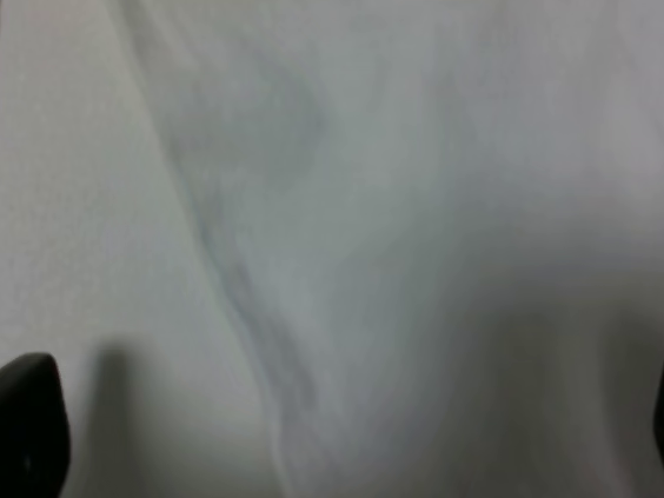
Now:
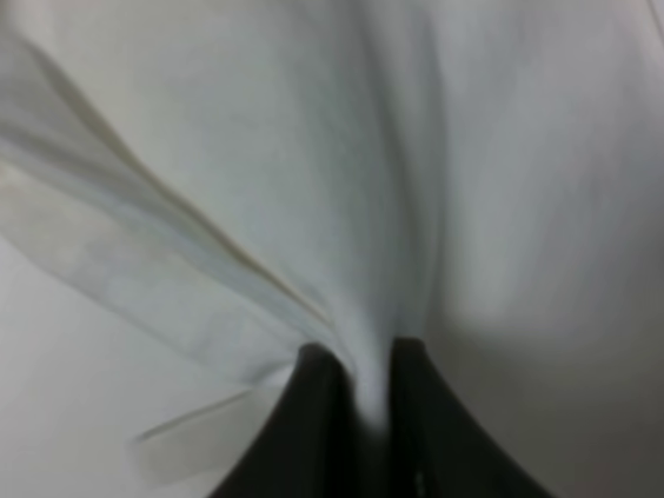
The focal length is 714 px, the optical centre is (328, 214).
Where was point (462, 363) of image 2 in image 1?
[443, 477]
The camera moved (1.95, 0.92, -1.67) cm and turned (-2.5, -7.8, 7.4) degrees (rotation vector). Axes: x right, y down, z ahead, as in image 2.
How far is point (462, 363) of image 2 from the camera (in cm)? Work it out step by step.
Match in image 1: (443, 477)
Lens distortion: small
Without the rotation = (443, 477) rotated by (2.5, 7.8, -7.4) degrees = (575, 427)
Shift in x = 575 - 462 = 113 px
Pixels from centre = 575 - 328 = 247 px
Depth = (focal length * move right - pixels from centre * move ahead) / shift = (714 * 1.95 - 247 * (-1.67)) / 113 = (1392.3 - (-412.49)) / 113 = 1804.79 / 113 = 16.0 cm
